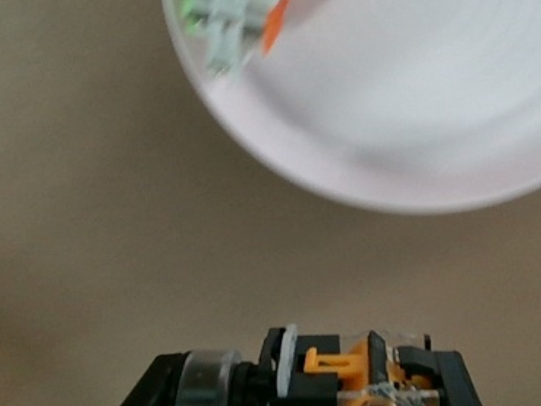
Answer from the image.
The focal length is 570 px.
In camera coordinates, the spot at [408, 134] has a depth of 23.9 cm.
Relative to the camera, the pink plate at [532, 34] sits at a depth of 20.0 cm.
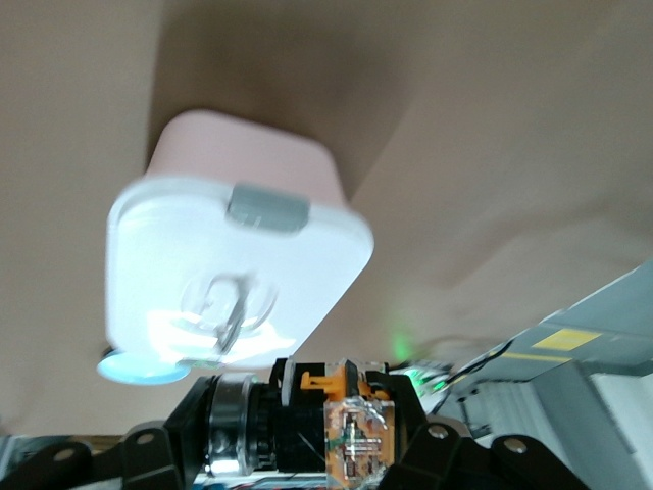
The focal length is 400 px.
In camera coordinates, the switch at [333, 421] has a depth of 12.9 cm.
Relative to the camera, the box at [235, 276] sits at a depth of 38.7 cm.
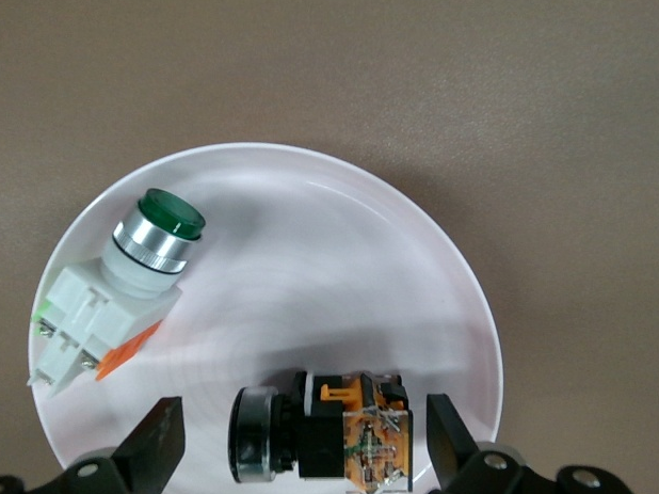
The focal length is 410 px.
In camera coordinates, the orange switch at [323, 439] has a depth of 14.8 cm.
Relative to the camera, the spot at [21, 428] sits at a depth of 19.0 cm.
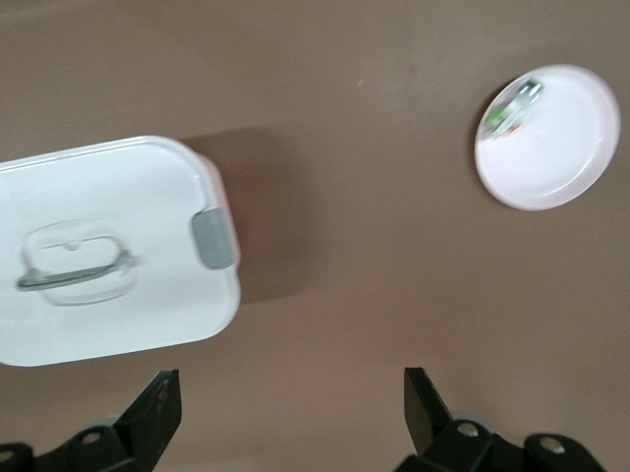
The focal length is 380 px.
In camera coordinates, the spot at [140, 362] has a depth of 63.6 cm.
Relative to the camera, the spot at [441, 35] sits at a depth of 48.8 cm.
